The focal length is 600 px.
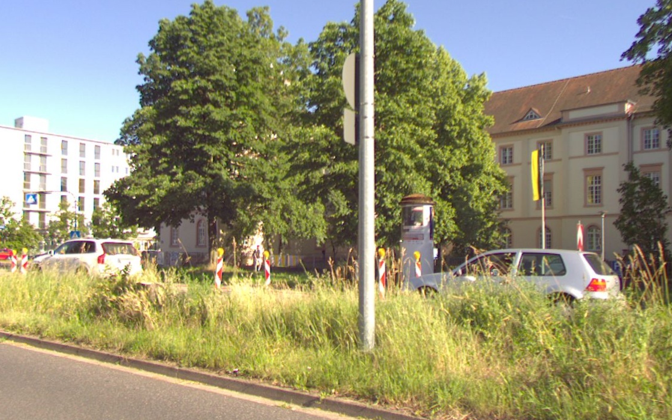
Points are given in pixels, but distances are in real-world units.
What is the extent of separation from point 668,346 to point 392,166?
69.2ft

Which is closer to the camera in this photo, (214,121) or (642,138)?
(214,121)

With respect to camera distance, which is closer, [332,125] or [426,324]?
[426,324]

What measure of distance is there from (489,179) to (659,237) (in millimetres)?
24560

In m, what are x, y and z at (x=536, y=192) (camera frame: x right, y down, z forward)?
(15.87, -1.32, 50.24)

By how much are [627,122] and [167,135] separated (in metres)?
37.6

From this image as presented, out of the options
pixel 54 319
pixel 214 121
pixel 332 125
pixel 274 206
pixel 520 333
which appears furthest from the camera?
pixel 274 206

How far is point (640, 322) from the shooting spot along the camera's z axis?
5.32m

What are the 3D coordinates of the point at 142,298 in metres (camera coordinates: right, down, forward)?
(-2.59, 1.15, 7.73)

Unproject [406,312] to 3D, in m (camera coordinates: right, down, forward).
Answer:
(0.70, 0.99, 6.08)

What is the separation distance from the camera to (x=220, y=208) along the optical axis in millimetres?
33726

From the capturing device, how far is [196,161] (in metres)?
34.0

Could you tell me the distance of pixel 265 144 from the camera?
44.1 m

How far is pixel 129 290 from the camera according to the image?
8171mm

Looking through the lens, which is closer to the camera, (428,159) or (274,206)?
(428,159)

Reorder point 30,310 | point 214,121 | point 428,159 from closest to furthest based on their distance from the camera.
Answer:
1. point 30,310
2. point 428,159
3. point 214,121

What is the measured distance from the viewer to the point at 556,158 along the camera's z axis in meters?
56.0

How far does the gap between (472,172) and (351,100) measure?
44.8 meters

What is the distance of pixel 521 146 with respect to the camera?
191 ft

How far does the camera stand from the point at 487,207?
159 ft

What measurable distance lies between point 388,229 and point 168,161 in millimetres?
18448

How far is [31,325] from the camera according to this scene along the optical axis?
28.7ft

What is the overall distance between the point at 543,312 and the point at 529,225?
175ft
